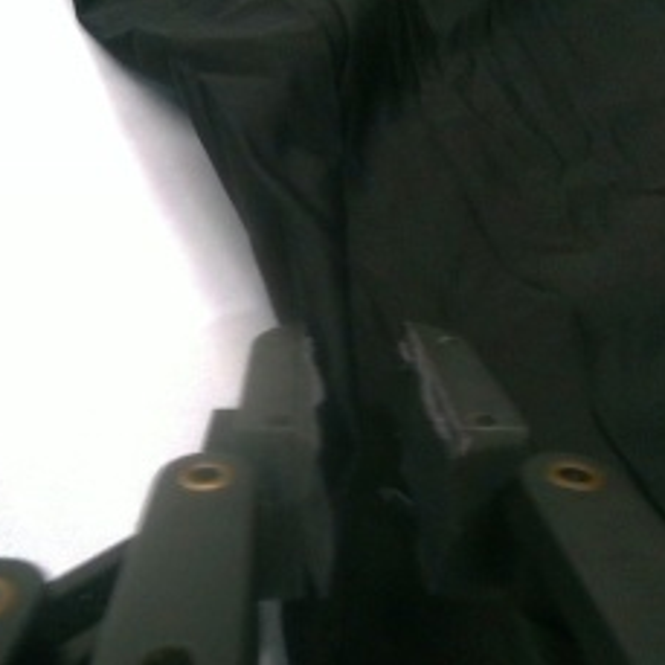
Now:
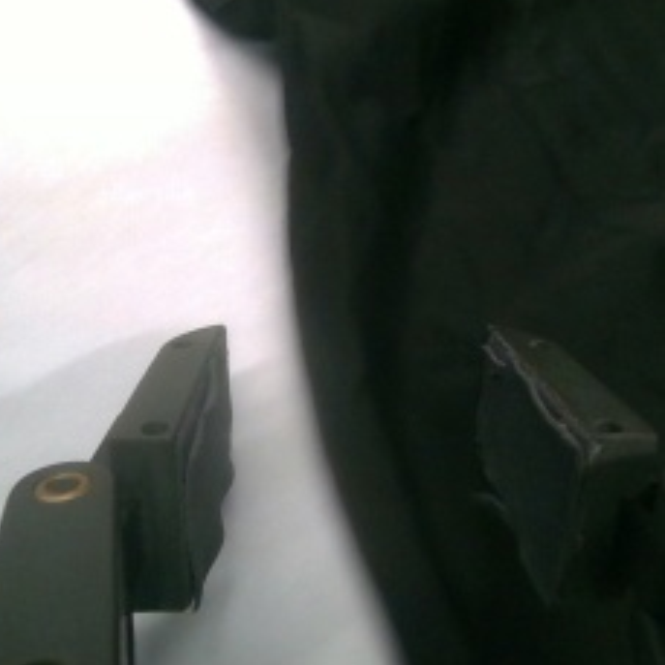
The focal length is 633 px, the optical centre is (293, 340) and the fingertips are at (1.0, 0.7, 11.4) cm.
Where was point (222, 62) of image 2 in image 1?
[123, 93]
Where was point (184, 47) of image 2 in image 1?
[81, 76]
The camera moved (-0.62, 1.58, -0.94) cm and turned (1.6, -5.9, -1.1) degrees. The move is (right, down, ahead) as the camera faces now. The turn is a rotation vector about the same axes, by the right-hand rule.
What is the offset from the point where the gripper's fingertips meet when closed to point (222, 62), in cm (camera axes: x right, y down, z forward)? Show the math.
Same point in image 1: (123, 93)
Lens distortion: small
Corrected for the turn = (123, 93) rotated by (-1.6, 5.9, 1.1) degrees = (197, 116)
Disparity in y = 116 - 62 = 54 px
Pixels from centre = 116 - 340 = -224 px
Depth = (focal length × move down - pixels from centre × move ahead) / disparity = (633 × 1.58 - (-224) × (-0.94)) / 54 = (1000.14 - 210.56) / 54 = 789.58 / 54 = 14.6 cm
Right of the camera = (x - centre x) × depth / focal length = (222 - 293) × 14.6 / 633 = -1.6 cm
Down from the camera = (y - centre y) × depth / focal length = (62 - 340) × 14.6 / 633 = -6.4 cm
Offset = (right, down, depth) - fingertips = (-1.6, -6.4, 14.6) - (1.0, 0.7, 11.4) = (-2.6, -7.1, 3.2) cm
Would the fingertips close on that exact spot? no
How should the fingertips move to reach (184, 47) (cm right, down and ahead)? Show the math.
Same point in image 1: (81, 76)
Lens distortion: small
Corrected for the turn = (81, 76) rotated by (-1.6, 5.9, 1.1) degrees = (158, 100)
Disparity in y = 100 - 47 = 53 px
Pixels from centre = 100 - 340 = -240 px
Depth = (focal length × move down - pixels from centre × move ahead) / disparity = (633 × 1.58 - (-240) × (-0.94)) / 53 = (1000.14 - 225.6) / 53 = 774.54 / 53 = 14.6 cm
Right of the camera = (x - centre x) × depth / focal length = (184 - 293) × 14.6 / 633 = -2.5 cm
Down from the camera = (y - centre y) × depth / focal length = (47 - 340) × 14.6 / 633 = -6.8 cm
Offset = (right, down, depth) - fingertips = (-2.5, -6.8, 14.6) - (1.0, 0.7, 11.4) = (-3.5, -7.5, 3.2) cm
Would the fingertips close on that exact spot? no
